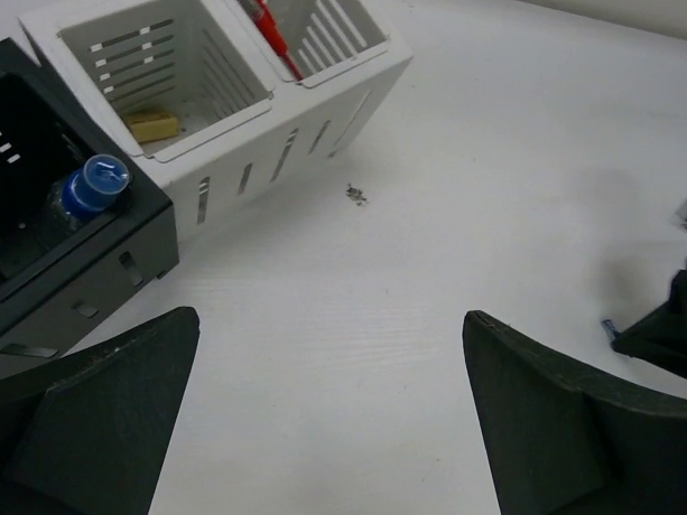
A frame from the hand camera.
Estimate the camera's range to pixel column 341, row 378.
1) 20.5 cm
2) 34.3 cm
2

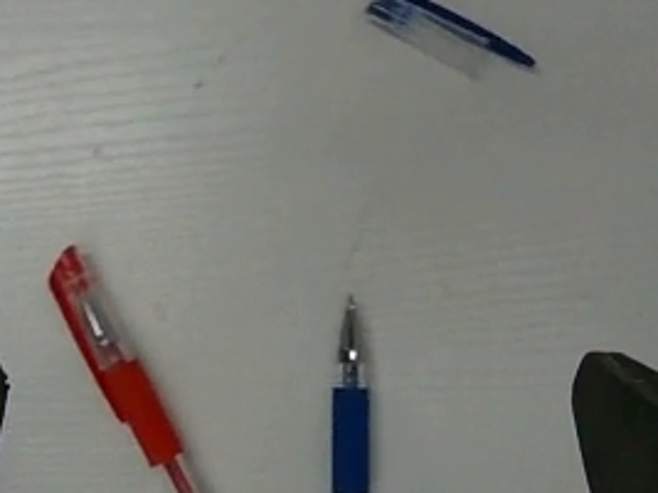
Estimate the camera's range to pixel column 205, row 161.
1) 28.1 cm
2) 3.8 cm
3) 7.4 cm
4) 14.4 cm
1

